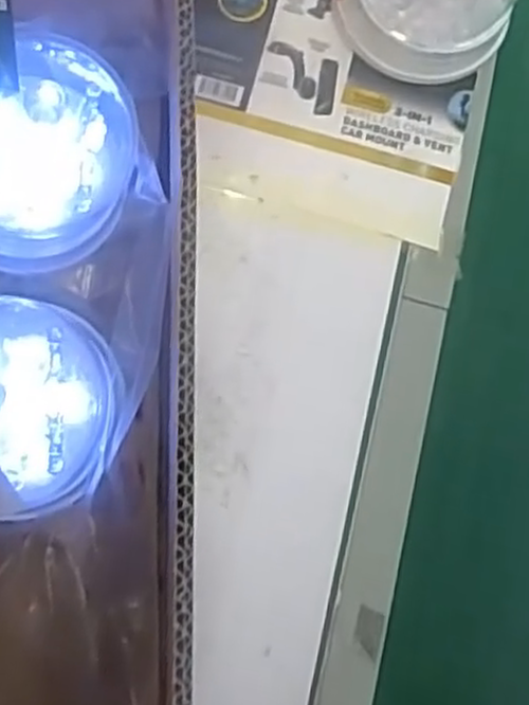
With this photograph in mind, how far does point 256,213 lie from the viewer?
2.157ft

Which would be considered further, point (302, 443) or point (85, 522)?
point (302, 443)

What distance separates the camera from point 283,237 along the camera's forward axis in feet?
2.17

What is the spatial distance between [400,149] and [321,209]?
0.292 ft

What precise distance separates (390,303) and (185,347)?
42.4 cm

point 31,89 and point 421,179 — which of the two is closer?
point 31,89

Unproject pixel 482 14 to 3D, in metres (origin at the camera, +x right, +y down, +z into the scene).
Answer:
(0.182, -0.284, 0.649)

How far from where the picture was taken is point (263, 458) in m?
0.64

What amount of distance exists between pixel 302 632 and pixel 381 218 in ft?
1.08

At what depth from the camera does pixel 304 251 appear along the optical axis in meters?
0.66

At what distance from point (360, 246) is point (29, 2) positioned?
0.33 metres

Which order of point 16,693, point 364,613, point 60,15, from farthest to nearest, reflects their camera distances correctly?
point 364,613 → point 16,693 → point 60,15

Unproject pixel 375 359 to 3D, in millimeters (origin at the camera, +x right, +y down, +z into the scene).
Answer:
(89, 2, 665)

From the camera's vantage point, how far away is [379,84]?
681mm

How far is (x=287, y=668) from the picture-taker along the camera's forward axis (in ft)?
2.05

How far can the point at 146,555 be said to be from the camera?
55.5 centimetres

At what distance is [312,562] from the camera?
2.076 ft

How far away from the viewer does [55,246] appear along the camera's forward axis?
0.56 meters

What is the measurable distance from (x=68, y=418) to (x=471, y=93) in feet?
1.46

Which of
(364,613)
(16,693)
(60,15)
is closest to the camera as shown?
(60,15)

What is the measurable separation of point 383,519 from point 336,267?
0.20 metres

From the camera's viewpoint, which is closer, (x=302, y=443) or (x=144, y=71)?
(x=144, y=71)

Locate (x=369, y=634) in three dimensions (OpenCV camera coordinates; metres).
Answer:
(0.077, 0.209, 0.646)
